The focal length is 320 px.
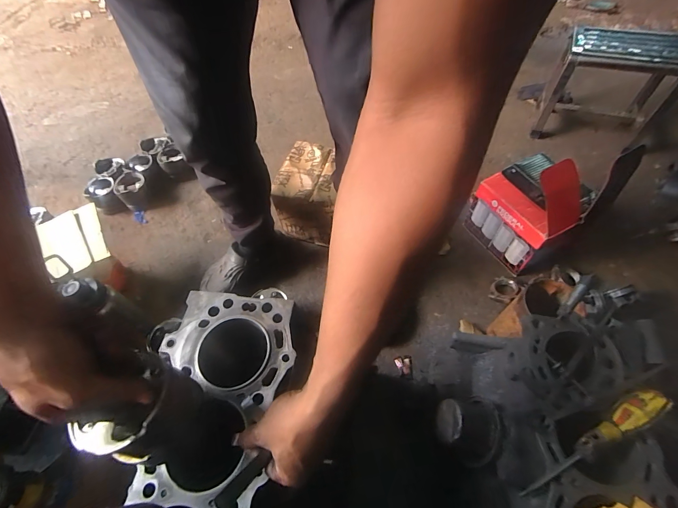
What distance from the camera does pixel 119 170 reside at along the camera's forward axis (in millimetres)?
992

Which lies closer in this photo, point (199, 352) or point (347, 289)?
point (347, 289)

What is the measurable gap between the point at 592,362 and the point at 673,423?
20.9 cm

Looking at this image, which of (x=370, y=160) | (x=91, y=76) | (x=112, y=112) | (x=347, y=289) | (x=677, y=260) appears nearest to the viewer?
(x=370, y=160)

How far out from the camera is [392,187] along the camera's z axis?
19.7 centimetres

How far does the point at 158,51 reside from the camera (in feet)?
1.298

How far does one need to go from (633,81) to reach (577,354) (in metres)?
1.099

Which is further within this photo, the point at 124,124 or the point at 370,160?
the point at 124,124

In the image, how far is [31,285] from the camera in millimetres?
225

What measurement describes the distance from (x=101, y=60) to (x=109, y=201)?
3.573ft

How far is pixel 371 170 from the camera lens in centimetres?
20.6

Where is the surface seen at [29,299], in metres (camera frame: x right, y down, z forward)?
(-0.225, 0.033, 0.221)

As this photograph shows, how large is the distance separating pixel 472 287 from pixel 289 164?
0.556 meters

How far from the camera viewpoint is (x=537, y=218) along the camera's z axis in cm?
69.6

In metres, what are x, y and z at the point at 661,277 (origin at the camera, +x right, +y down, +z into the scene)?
(0.780, 0.058, 0.807)

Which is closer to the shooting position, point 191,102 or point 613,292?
point 191,102

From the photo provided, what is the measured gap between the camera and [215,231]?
36.84 inches

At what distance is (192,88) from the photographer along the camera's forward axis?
16.63 inches

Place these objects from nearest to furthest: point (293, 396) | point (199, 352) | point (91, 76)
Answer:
point (293, 396) < point (199, 352) < point (91, 76)

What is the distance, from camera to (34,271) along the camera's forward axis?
0.754ft

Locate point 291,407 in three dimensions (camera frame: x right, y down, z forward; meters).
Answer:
(-0.043, 0.136, 0.275)

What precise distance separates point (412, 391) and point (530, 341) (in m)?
0.288

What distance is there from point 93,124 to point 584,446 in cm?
172.2
